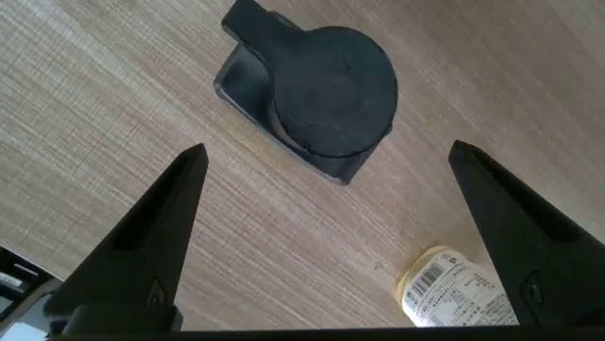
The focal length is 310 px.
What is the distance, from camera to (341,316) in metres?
0.23

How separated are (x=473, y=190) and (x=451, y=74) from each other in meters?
0.14

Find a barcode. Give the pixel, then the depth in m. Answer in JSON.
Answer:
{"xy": [427, 279], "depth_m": 0.215}

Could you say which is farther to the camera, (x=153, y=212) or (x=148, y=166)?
(x=148, y=166)

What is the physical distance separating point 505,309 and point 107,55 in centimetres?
26.8

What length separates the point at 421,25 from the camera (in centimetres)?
21.3

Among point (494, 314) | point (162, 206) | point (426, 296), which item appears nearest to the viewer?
point (162, 206)

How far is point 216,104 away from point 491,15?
20.4 cm

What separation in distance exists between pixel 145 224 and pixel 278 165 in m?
0.13

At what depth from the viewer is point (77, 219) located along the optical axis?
0.19m

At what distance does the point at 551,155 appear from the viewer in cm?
24.1

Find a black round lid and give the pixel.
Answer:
[325,90]

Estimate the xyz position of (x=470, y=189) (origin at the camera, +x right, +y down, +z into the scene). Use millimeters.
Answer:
(60, 7, 109)

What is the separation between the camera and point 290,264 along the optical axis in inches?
8.49

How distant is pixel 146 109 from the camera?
18.9 centimetres

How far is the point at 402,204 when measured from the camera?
224 millimetres

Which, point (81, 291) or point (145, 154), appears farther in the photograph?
point (145, 154)

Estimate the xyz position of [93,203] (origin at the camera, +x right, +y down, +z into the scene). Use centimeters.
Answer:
(-13.0, 2.1, 19.0)

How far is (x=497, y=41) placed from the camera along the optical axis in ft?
0.73
